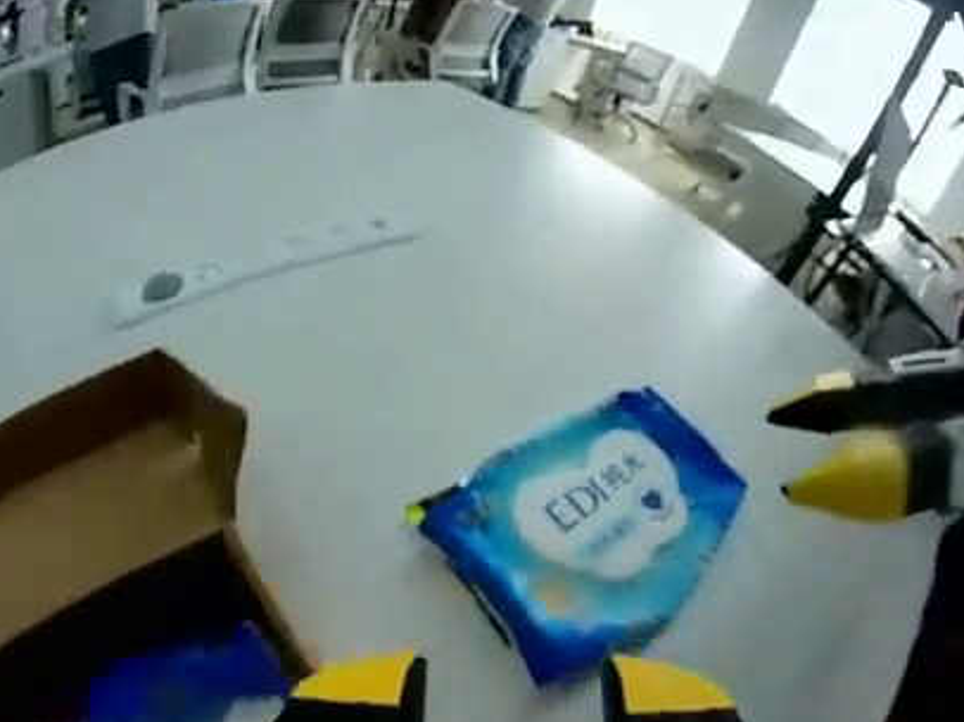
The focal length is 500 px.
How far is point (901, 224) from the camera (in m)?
1.169
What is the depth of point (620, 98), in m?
3.693
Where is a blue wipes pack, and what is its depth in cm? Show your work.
Pixel: (580, 537)
Edge pixels: (530, 439), (668, 618)
Size in the image = √((668 − 530)² + (618 − 439)²) = 226 px
True size ≈ 11.9 cm
Depth = focal length × true size / size in the image = 500 × 11.9 / 226 = 26.3 cm
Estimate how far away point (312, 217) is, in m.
0.434
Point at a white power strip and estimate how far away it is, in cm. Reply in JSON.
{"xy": [165, 290], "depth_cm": 32.5}
